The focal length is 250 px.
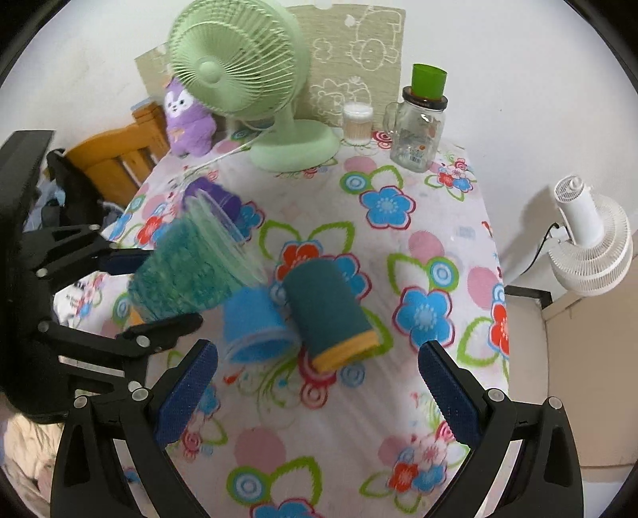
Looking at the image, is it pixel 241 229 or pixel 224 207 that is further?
pixel 241 229

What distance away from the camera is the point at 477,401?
0.200 feet

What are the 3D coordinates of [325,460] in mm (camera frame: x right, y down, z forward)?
(9, 193, 198)

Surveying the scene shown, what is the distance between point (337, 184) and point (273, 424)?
346 mm

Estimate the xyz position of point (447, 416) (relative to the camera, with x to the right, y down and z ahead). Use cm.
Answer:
(5.1, 5.6, 7.3)

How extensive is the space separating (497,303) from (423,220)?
15.9cm

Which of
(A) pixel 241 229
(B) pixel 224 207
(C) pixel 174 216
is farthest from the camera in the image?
(C) pixel 174 216

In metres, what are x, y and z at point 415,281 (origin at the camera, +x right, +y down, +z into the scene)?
(0.121, 0.011, 0.285)

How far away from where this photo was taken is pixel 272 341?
23.9cm

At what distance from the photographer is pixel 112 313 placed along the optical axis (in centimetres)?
29.5

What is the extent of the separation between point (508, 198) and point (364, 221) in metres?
0.517

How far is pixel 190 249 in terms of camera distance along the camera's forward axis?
0.386 feet

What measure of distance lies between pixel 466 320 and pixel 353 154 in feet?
1.104

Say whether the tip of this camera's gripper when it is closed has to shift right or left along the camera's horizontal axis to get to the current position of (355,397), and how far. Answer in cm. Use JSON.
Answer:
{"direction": "right", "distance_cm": 3.8}

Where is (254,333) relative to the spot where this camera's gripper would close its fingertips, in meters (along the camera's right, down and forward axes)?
(-0.054, 0.015, 0.069)

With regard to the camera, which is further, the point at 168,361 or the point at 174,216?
the point at 174,216

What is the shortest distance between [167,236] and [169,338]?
5.9cm

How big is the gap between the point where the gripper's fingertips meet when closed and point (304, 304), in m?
0.105

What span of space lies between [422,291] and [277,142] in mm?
358

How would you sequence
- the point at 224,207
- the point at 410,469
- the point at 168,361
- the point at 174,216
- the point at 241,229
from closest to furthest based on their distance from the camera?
the point at 410,469 < the point at 168,361 < the point at 224,207 < the point at 241,229 < the point at 174,216

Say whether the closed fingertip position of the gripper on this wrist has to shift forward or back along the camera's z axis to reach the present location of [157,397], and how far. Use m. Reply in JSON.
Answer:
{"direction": "back", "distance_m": 0.067}

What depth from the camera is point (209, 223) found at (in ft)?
0.386

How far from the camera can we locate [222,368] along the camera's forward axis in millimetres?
252

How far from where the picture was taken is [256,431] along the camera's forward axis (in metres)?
0.217

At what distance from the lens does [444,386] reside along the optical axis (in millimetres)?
80

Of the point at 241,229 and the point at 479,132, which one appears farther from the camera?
the point at 479,132

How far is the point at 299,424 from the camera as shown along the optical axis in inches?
8.63
